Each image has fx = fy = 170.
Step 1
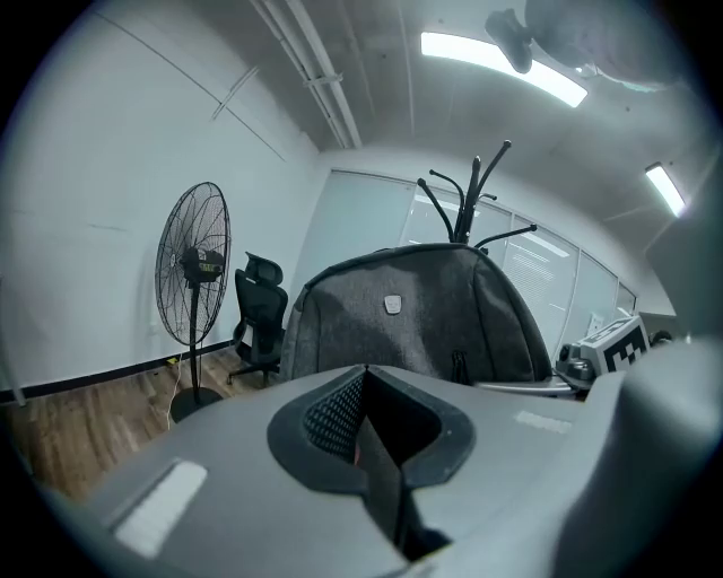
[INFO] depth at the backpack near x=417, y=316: 19 centimetres
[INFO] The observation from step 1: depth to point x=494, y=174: 139 centimetres
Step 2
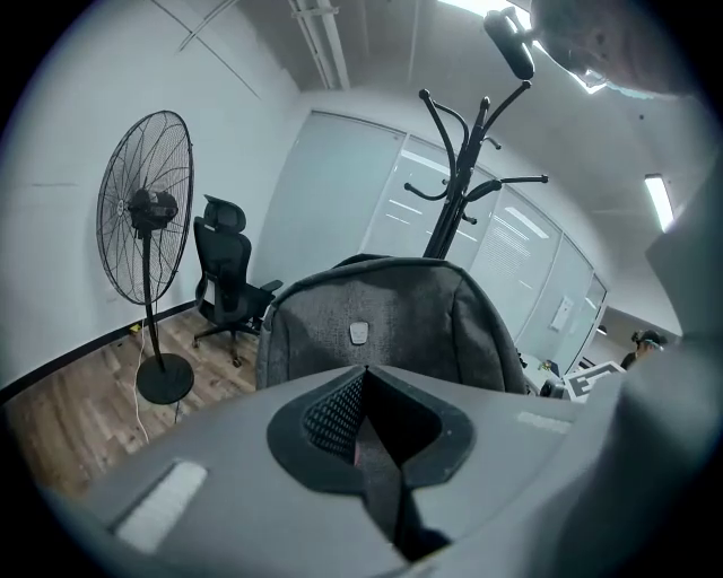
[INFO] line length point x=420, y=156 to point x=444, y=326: 175 centimetres
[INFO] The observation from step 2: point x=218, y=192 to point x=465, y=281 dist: 172 centimetres
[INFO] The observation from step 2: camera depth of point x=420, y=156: 130 centimetres
